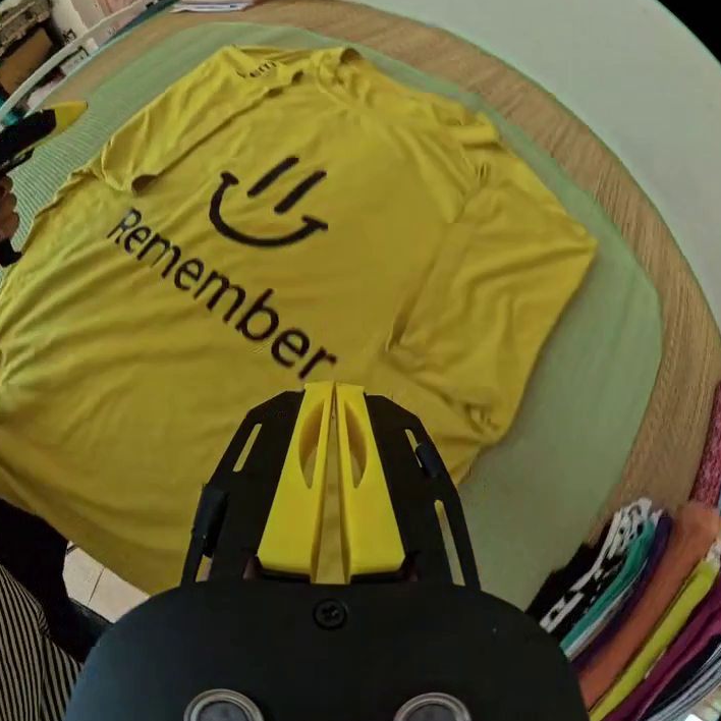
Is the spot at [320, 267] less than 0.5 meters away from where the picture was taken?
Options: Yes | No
Yes
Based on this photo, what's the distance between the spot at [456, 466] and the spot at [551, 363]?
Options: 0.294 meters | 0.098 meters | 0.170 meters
0.170 meters
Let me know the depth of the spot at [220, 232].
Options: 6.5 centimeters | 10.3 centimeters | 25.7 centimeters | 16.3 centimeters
25.7 centimeters
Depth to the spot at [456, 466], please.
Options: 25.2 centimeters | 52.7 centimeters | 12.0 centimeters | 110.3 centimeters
25.2 centimeters
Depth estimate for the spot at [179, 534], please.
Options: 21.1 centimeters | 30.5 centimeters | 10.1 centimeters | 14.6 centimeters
21.1 centimeters
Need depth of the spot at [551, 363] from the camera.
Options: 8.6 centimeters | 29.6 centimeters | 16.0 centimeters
29.6 centimeters
